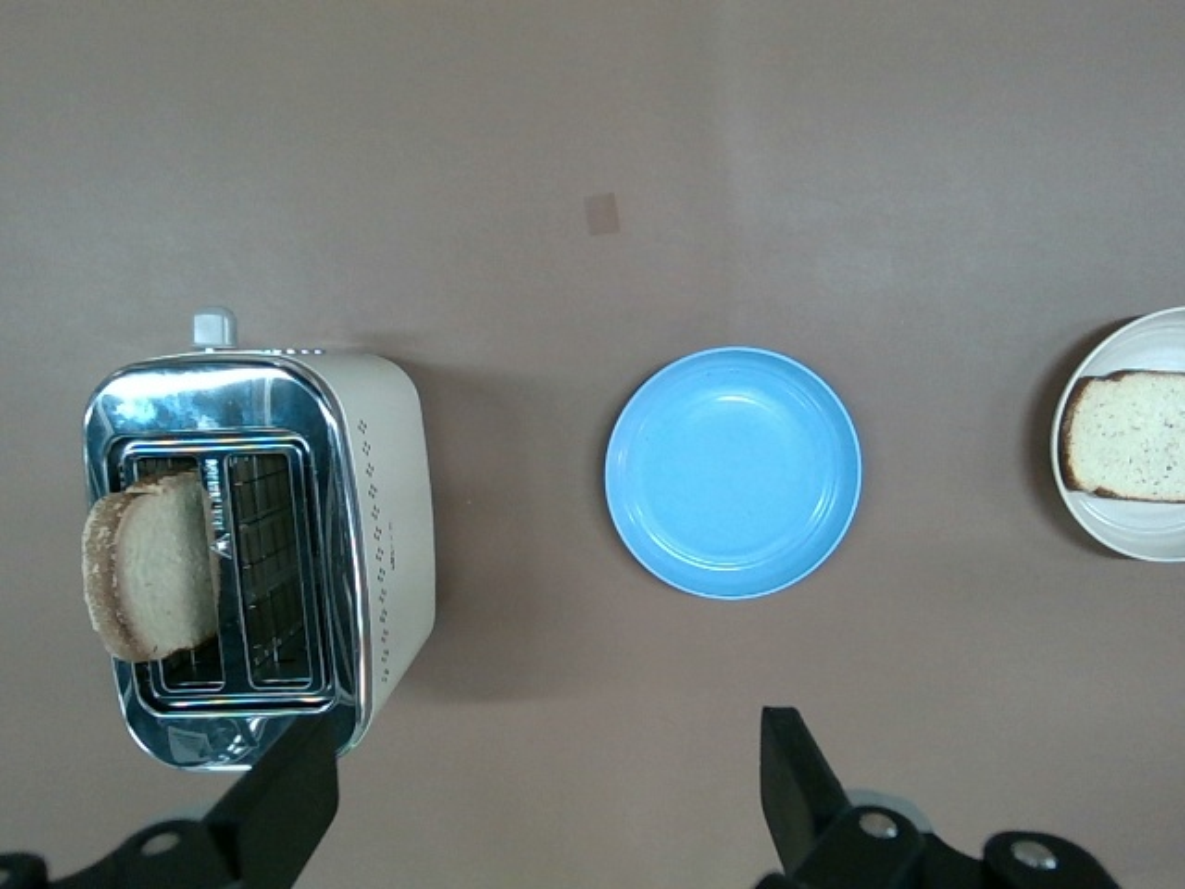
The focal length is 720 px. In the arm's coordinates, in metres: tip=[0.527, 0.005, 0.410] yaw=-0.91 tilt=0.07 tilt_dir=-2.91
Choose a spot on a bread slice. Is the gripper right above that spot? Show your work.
Bread slice: pixel (150, 578)
Spot straight below the gripper: (601, 450)
Error right in the picture ≈ -0.238 m
Error up in the picture ≈ -0.035 m
Picture right, in the arm's axes = (cos(yaw), sin(yaw)) = (cos(-0.91), sin(-0.91)) = (0.614, -0.790)
Picture up, in the arm's axes = (-sin(yaw), cos(yaw)) = (0.790, 0.614)
Move = error right × picture right + error up × picture up = -0.238 × (0.614, -0.790) + (-0.035) × (0.790, 0.614) = (-0.174, 0.167) m
New position = tip + move = (0.527, 0.005) + (-0.174, 0.167) = (0.353, 0.172) m
Distance to move = √((-0.174)² + 0.167²) = 0.241 m
Lined up (within 0.02 m)? 0.241 ≥ 0.02, so no
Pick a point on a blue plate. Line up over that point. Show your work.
Blue plate: pixel (734, 445)
Spot straight below the gripper: (601, 450)
Error right in the picture ≈ 0.106 m
Error up in the picture ≈ 0.004 m
Picture right, in the arm's axes = (cos(yaw), sin(yaw)) = (cos(-0.91), sin(-0.91)) = (0.614, -0.790)
Picture up, in the arm's axes = (-sin(yaw), cos(yaw)) = (0.790, 0.614)
Move = error right × picture right + error up × picture up = 0.106 × (0.614, -0.790) + 0.004 × (0.790, 0.614) = (0.068, -0.081) m
New position = tip + move = (0.527, 0.005) + (0.068, -0.081) = (0.595, -0.076) m
Distance to move = √(0.068² + (-0.081)²) = 0.106 m
Lined up before moving (within 0.02 m)? 0.106 ≥ 0.02, so no
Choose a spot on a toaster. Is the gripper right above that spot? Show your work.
Toaster: pixel (302, 439)
Spot straight below the gripper: (601, 450)
Error right in the picture ≈ -0.161 m
Error up in the picture ≈ 0.036 m
Picture right, in the arm's axes = (cos(yaw), sin(yaw)) = (cos(-0.91), sin(-0.91)) = (0.614, -0.790)
Picture up, in the arm's axes = (-sin(yaw), cos(yaw)) = (0.790, 0.614)
Move = error right × picture right + error up × picture up = -0.161 × (0.614, -0.790) + 0.036 × (0.790, 0.614) = (-0.070, 0.149) m
New position = tip + move = (0.527, 0.005) + (-0.070, 0.149) = (0.457, 0.154) m
Distance to move = √((-0.070)² + 0.149²) = 0.165 m
Lined up (within 0.02 m)? 0.165 ≥ 0.02, so no
